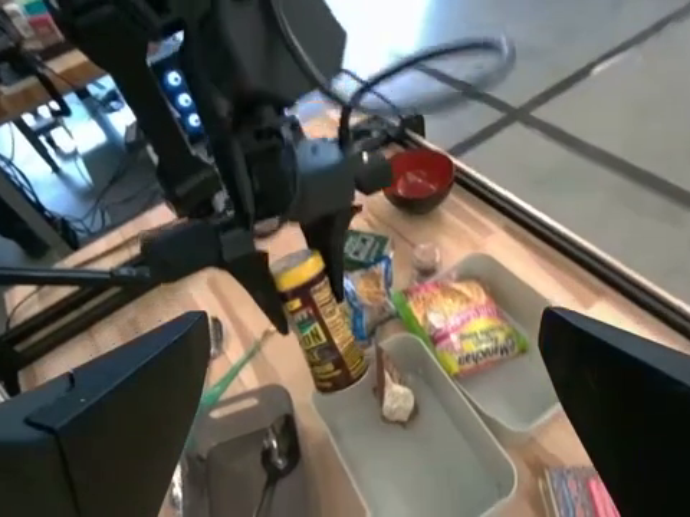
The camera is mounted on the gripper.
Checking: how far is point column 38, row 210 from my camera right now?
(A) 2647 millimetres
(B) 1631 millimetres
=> (B)
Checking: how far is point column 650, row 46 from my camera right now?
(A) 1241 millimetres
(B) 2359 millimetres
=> (B)
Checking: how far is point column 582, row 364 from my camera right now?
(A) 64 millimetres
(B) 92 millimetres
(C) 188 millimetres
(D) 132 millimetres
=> (B)
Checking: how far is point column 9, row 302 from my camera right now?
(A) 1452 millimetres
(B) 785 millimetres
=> (B)
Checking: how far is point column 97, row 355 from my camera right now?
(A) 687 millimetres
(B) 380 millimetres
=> (A)
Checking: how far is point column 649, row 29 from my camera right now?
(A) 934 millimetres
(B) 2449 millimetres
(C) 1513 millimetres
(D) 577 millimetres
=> (B)
